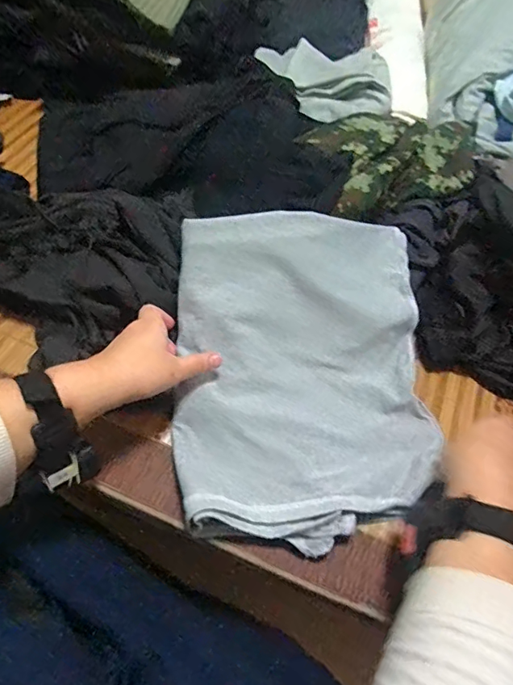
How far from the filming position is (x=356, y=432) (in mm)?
497

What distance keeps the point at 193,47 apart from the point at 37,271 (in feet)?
1.33

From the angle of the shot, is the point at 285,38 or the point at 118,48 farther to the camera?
the point at 285,38

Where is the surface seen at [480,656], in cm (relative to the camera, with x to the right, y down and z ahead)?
(13.5, 19.0, 28.2)

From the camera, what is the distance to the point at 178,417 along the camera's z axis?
483 mm

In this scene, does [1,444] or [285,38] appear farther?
[285,38]

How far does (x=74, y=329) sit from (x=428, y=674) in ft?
1.45

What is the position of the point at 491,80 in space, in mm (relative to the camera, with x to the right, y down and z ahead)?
(341, -380, 678)

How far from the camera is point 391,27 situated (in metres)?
0.85

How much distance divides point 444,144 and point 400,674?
57.8 cm

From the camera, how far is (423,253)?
1.876ft

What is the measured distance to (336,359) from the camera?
525mm

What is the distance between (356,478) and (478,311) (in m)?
0.24

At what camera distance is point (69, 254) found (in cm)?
52.5

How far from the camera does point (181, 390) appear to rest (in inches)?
19.14

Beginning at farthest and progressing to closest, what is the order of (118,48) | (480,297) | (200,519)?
(118,48) > (480,297) > (200,519)

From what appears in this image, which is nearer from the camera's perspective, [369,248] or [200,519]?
[200,519]

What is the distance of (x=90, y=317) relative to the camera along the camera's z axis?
52.2cm

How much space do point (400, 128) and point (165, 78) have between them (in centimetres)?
35.0

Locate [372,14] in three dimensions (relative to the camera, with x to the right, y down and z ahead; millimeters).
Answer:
(220, -623, 889)

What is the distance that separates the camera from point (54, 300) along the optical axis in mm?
523

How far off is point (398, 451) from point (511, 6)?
2.362ft

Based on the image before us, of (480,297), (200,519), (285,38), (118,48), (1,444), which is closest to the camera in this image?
(1,444)
